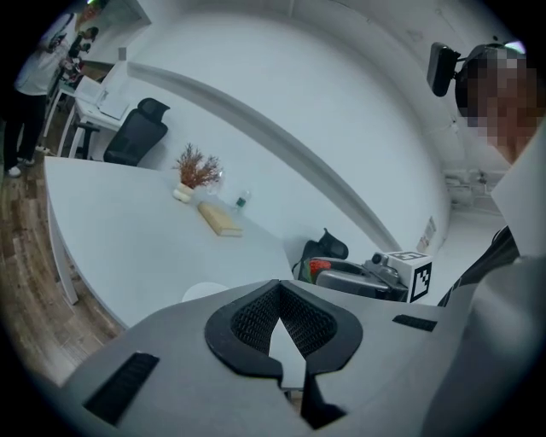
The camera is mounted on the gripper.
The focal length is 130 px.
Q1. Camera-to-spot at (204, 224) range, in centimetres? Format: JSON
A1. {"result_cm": 51.8}

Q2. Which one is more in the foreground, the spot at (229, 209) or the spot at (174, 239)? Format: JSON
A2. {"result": "spot at (174, 239)"}

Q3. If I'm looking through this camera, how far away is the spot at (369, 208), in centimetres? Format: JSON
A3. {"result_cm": 101.4}

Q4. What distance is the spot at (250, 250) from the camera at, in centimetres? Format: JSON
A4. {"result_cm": 59.4}

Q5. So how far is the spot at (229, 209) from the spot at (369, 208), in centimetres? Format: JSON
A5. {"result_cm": 120.7}

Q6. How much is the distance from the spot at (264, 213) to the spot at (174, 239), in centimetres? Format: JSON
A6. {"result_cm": 79.8}

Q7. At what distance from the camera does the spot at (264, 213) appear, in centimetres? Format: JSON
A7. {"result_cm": 108.4}

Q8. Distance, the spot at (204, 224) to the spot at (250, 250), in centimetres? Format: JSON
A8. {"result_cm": 24.0}

